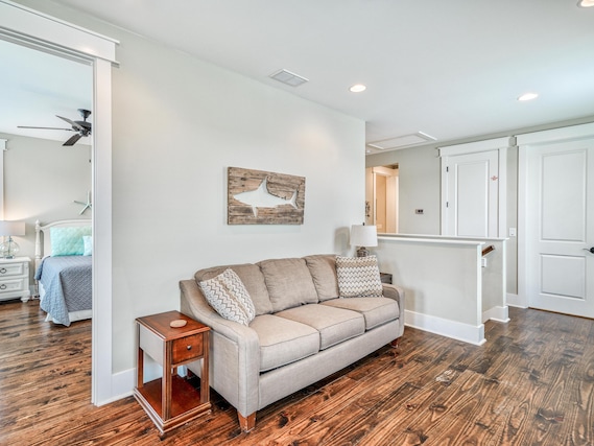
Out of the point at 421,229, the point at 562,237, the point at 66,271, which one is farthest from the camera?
the point at 421,229

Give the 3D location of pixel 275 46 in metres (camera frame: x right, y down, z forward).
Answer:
(-0.18, -1.39, 2.45)

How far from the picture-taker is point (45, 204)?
201 inches

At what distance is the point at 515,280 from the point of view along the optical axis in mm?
4858

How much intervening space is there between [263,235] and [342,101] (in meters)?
1.83

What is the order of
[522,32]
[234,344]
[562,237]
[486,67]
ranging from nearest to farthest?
[234,344]
[522,32]
[486,67]
[562,237]

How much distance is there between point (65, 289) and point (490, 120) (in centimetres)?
594

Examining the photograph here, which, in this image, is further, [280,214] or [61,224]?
[61,224]

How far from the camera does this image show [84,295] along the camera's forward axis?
384cm

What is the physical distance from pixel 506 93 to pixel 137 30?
11.9 feet

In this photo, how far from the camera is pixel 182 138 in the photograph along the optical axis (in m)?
2.52

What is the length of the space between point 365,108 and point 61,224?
17.3 ft

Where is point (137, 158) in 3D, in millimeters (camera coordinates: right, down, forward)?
(-1191, -482, 2267)

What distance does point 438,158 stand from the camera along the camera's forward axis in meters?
5.53

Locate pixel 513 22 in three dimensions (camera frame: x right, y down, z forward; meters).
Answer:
(1.47, -1.37, 2.19)

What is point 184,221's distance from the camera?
254 centimetres

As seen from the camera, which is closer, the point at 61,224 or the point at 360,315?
the point at 360,315

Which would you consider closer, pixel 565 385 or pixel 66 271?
pixel 565 385

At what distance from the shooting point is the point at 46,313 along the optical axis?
13.6ft

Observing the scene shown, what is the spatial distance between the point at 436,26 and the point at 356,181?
2206 mm

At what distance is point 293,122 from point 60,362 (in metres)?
3.23

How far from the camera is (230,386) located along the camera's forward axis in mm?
1932

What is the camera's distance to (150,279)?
2.33 meters
